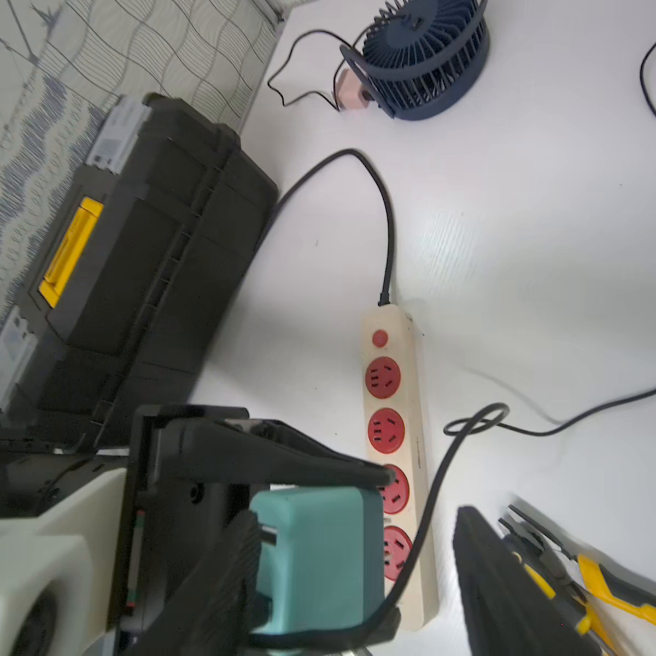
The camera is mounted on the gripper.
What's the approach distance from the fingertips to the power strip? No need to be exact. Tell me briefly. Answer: 19 centimeters.
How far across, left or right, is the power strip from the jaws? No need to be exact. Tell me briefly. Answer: 3 centimeters right, approximately.
